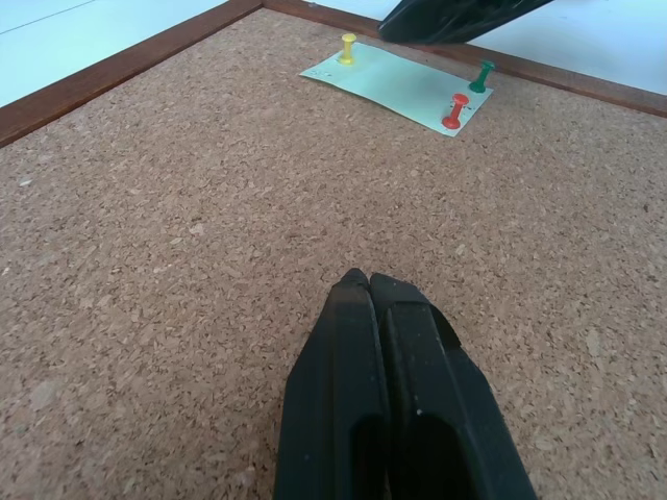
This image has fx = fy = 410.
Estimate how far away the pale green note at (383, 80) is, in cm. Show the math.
Physical size ≈ 7.4 cm
Edges: (325, 59), (473, 114)
Size in pixels = sqrt((473 - 325)^2 + (114 - 59)^2) = 158 px
Depth = focal length * physical size / size in pixels = 410 * 7.4 / 158 = 19.2 cm
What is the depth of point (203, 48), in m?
0.193
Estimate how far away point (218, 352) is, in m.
0.094
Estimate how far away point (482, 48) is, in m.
0.212
